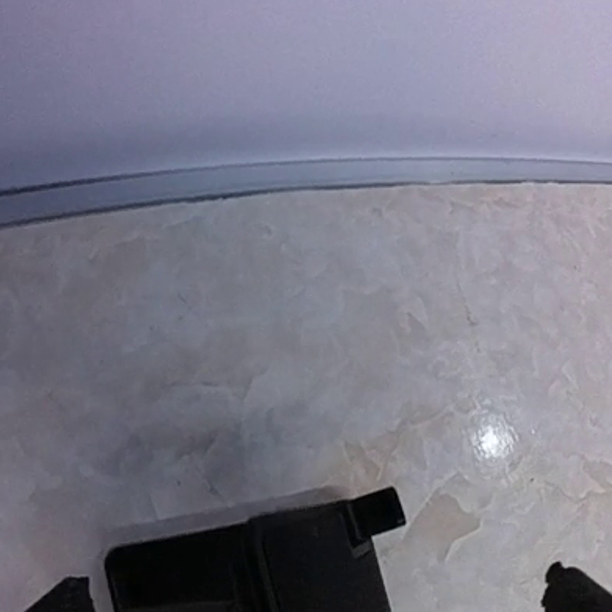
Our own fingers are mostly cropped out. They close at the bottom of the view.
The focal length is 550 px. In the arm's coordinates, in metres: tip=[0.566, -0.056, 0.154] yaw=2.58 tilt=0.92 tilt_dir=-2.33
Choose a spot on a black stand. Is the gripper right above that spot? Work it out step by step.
Black stand: pixel (271, 601)
Spot straight below the gripper: (284, 603)
Offset right in the image: about -0.004 m
Offset up in the image: about 0.000 m
Image right, in the arm's axes = (cos(yaw), sin(yaw)) = (cos(2.58), sin(2.58)) = (-0.846, 0.533)
Image up, in the arm's axes = (-sin(yaw), cos(yaw)) = (-0.533, -0.846)
Move = offset right * image right + offset up * image up = -0.004 * (-0.846, 0.533) + 0.000 * (-0.533, -0.846) = (0.003, -0.002) m
Target = tip + move = (0.566, -0.056) + (0.003, -0.002) = (0.569, -0.058) m
Length of the move = sqrt(0.003^2 + (-0.002)^2) = 0.004 m
Lined up (within 0.02 m)? 0.004 < 0.02, so yes
